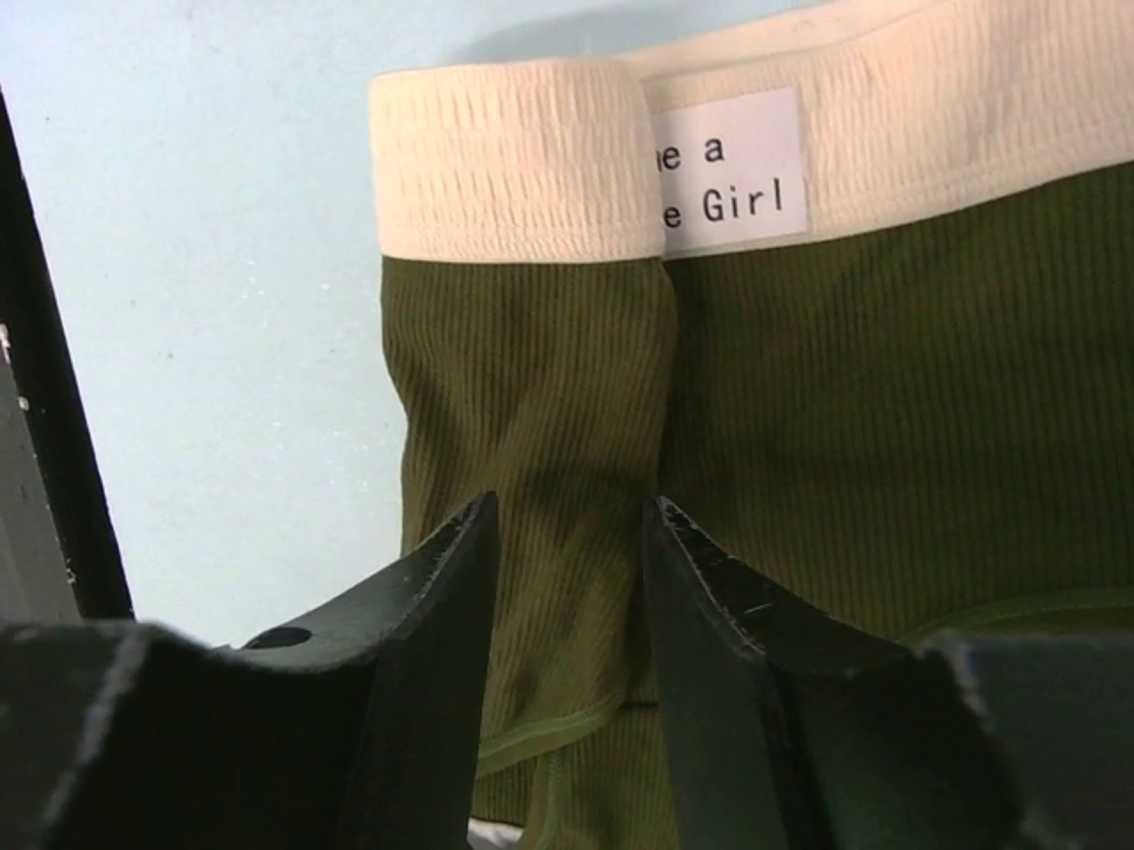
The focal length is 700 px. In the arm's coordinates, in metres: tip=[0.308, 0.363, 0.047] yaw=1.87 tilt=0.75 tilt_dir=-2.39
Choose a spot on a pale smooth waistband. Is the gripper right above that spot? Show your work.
Pale smooth waistband: pixel (939, 107)
Spot straight below the gripper: (578, 484)
Offset right in the picture: about 0.068 m
Offset up in the picture: about 0.077 m
Picture right, in the arm's axes = (cos(yaw), sin(yaw)) = (cos(1.87), sin(1.87)) = (-0.295, 0.956)
Picture up, in the arm's axes = (-sin(yaw), cos(yaw)) = (-0.956, -0.295)
Move = offset right * picture right + offset up * picture up = 0.068 * (-0.295, 0.956) + 0.077 * (-0.956, -0.295) = (-0.094, 0.042) m
New position = tip + move = (0.308, 0.363) + (-0.094, 0.042) = (0.214, 0.405) m
Distance to move = sqrt((-0.094)^2 + 0.042^2) = 0.103 m
Lined up (within 0.02 m)? 0.103 >= 0.02, so no
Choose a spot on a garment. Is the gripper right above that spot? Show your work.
Garment: pixel (879, 394)
Spot straight below the gripper: (578, 484)
Offset right in the picture: about 0.061 m
Offset up in the picture: about 0.023 m
Picture right, in the arm's axes = (cos(yaw), sin(yaw)) = (cos(1.87), sin(1.87)) = (-0.295, 0.956)
Picture up, in the arm's axes = (-sin(yaw), cos(yaw)) = (-0.956, -0.295)
Move = offset right * picture right + offset up * picture up = 0.061 * (-0.295, 0.956) + 0.023 * (-0.956, -0.295) = (-0.040, 0.052) m
New position = tip + move = (0.308, 0.363) + (-0.040, 0.052) = (0.268, 0.415) m
Distance to move = sqrt((-0.040)^2 + 0.052^2) = 0.066 m
Lined up (within 0.02 m)? 0.066 >= 0.02, so no
